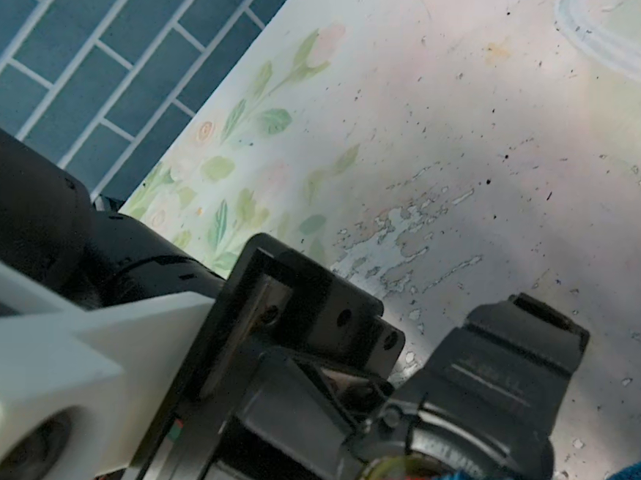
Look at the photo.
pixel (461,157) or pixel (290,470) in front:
pixel (290,470)
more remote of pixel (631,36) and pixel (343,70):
pixel (343,70)
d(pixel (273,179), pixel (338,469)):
36.7 cm
